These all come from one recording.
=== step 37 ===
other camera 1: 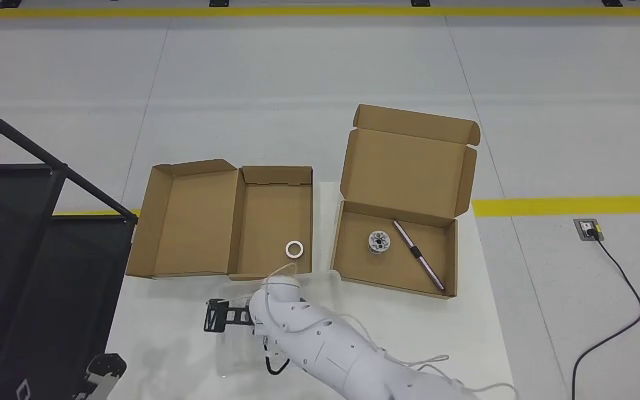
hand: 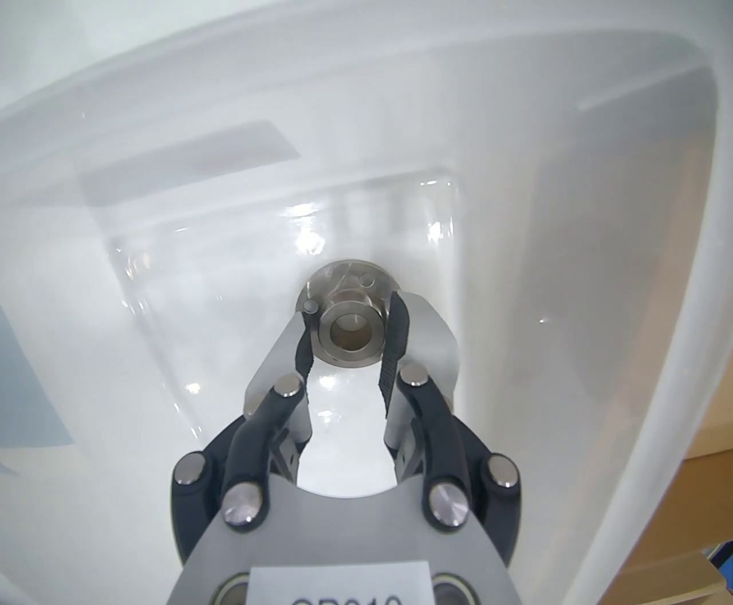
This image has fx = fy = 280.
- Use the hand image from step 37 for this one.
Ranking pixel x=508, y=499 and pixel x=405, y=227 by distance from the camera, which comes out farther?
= pixel x=405, y=227
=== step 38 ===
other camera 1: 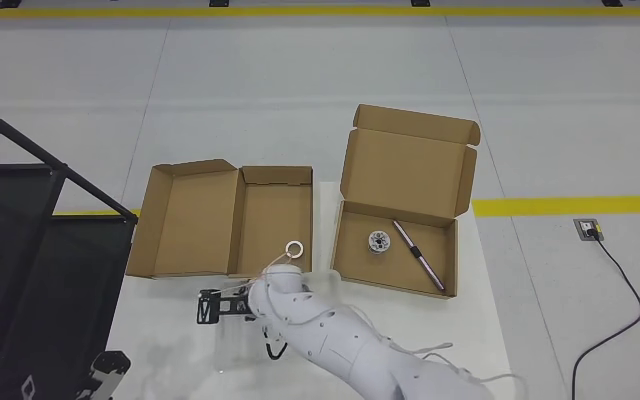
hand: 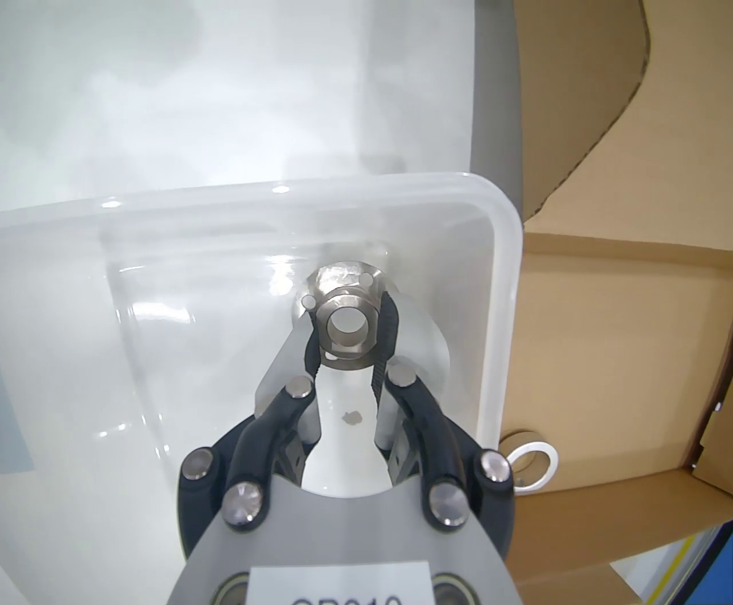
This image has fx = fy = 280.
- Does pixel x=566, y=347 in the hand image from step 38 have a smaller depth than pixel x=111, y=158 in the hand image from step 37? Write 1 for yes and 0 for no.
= 0
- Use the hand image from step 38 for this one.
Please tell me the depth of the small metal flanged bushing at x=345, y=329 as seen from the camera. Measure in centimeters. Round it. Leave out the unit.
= 13
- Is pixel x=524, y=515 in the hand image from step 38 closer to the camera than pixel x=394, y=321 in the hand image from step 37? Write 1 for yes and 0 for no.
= 0
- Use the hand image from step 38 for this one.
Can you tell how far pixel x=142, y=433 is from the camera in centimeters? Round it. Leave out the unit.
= 19
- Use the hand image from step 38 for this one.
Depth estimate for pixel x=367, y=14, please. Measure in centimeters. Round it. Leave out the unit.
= 14
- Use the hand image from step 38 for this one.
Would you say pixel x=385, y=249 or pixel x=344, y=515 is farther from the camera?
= pixel x=385, y=249
